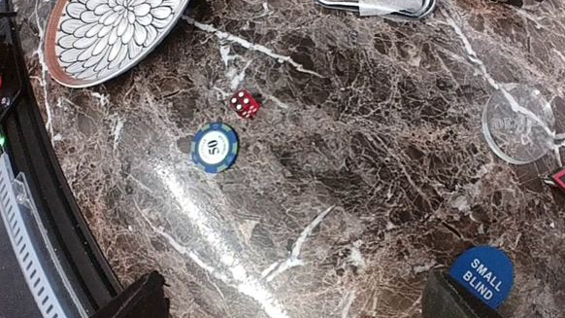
**How far should I advance the hand so its fingertips are level with the red die at <246, 106>?
(A) 16.3cm (B) 9.5cm**
A

**How far should I advance the hand so its fingertips are level with the chip at <216, 141>?
(A) 22.8cm (B) 16.0cm (C) 11.2cm**
B

**Is the gripper lined up with the red die at <246, 106> to within 1.5cm?
(A) No (B) Yes**
A

**How far is the chip at <216, 141> displaced sideways from the gripper fingers?
(A) right: 6.1cm (B) left: 6.1cm**
B

